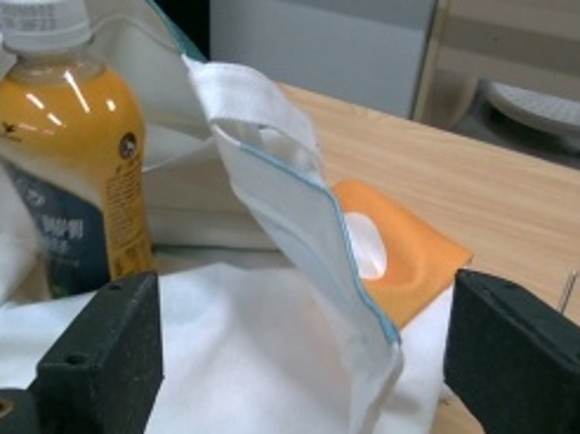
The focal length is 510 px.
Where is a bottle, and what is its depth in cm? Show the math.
Location: (67, 133)
Edge pixels: (0, 156), (138, 106)
Size in pixels = √((138 − 0)² + (156 − 106)²) = 147 px
Real size ≈ 5.5 cm
Depth = focal length × real size ÷ size in pixels = 510 × 5.5 ÷ 147 = 19.1 cm
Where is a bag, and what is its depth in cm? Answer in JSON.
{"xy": [307, 272], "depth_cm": 20.8}
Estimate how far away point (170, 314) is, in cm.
21.8
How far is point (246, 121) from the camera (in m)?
0.19
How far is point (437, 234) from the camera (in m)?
0.26
